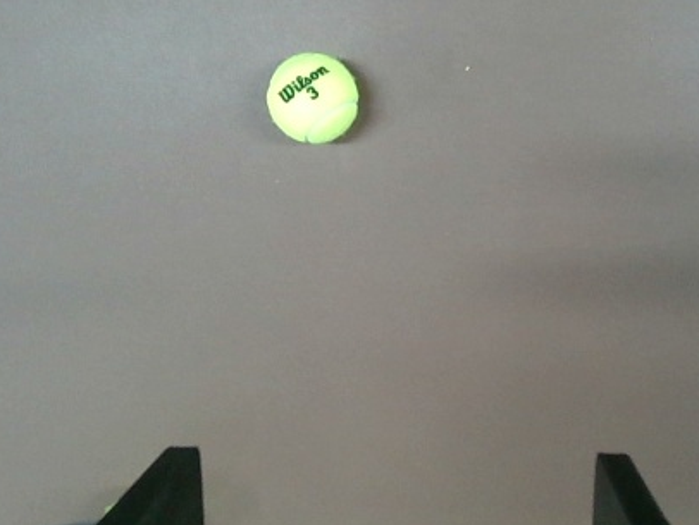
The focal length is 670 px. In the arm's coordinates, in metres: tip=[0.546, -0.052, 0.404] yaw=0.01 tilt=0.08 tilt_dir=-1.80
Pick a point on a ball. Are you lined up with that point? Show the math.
Ball: pixel (310, 92)
Spot straight below the gripper: (438, 230)
Offset right in the picture ≈ -0.090 m
Offset up in the picture ≈ 0.114 m
Picture right, in the arm's axes = (cos(yaw), sin(yaw)) = (cos(0.01), sin(0.01)) = (1.000, 0.010)
Picture up, in the arm's axes = (-sin(yaw), cos(yaw)) = (-0.010, 1.000)
Move = offset right × picture right + offset up × picture up = -0.090 × (1.000, 0.010) + 0.114 × (-0.010, 1.000) = (-0.091, 0.113) m
Target = tip + move = (0.546, -0.052) + (-0.091, 0.113) = (0.455, 0.061) m
Length of the move = √((-0.091)² + 0.113²) = 0.145 m
Lined up (within 0.02 m)? 0.145 ≥ 0.02, so no
